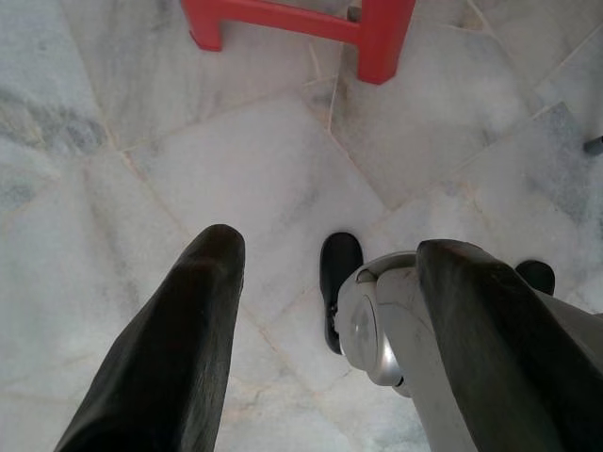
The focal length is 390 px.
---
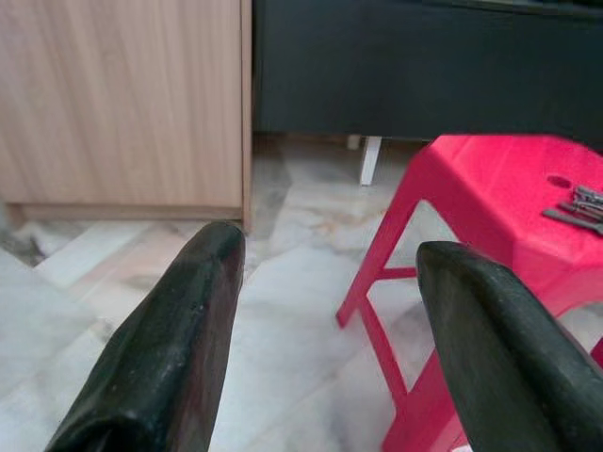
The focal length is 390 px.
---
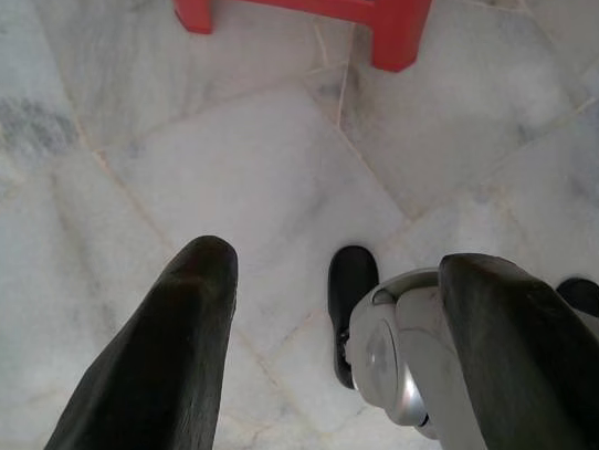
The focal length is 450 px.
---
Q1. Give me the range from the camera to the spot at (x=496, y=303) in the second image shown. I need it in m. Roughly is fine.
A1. Approx. 0.07 meters.

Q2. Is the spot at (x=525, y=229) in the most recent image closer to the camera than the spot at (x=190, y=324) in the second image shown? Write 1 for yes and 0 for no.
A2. 0

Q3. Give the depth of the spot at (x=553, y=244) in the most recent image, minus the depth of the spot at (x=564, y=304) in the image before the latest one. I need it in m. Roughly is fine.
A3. 0.25 meters.

